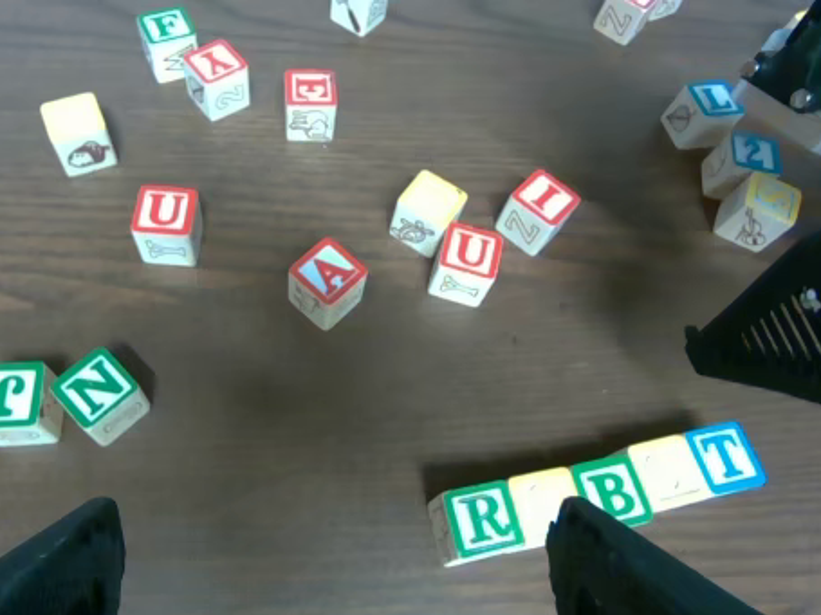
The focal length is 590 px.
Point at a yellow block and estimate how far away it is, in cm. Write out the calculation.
Pixel: (73, 118)
Opposite edges: (46, 125), (100, 111)
Apparent size = sqrt((100 - 46)**2 + (125 - 111)**2) = 56 px
Real size ~ 3.0 cm
Distance = focal length * real size / apparent size = 590 * 3.0 / 56 = 31.6 cm
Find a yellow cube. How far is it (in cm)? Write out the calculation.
Pixel: (430, 204)
Opposite edges: (406, 244), (445, 180)
Apparent size = sqrt((445 - 406)**2 + (244 - 180)**2) = 75 px
Real size ~ 4.1 cm
Distance = focal length * real size / apparent size = 590 * 4.1 / 75 = 32.3 cm
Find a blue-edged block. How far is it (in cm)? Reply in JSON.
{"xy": [719, 442], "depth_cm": 27.1}
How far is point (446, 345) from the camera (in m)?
0.315
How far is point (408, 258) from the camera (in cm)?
33.8
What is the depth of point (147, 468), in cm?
27.5
